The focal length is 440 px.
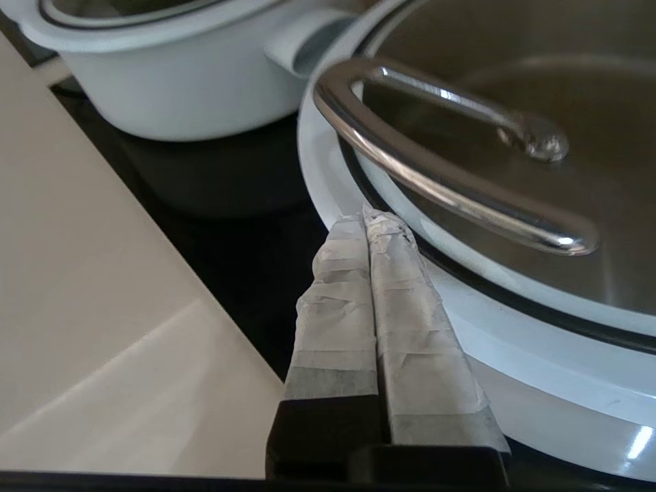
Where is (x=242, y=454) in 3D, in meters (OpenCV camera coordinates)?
(-0.046, 0.113, 0.234)

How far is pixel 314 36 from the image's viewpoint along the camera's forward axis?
0.34 meters

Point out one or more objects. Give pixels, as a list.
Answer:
- handle (437,180)

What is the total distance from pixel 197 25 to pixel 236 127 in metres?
0.10

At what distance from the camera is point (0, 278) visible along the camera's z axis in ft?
1.20

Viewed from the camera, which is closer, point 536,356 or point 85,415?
point 536,356

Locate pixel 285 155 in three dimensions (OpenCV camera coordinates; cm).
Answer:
(-3.7, -8.1, 39.3)

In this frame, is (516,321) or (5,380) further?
(5,380)

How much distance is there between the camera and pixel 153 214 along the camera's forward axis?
37.7 centimetres

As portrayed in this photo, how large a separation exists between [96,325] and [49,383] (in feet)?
0.15

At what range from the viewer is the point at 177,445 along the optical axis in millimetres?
247

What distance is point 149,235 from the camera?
14.26 inches

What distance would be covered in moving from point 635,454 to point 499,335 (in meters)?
0.10

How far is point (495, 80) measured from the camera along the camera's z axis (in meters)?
0.34

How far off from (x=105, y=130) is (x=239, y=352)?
33.4 cm

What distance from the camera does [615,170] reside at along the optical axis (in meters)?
0.30

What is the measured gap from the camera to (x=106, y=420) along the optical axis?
266 mm

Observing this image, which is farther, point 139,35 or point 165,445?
point 139,35
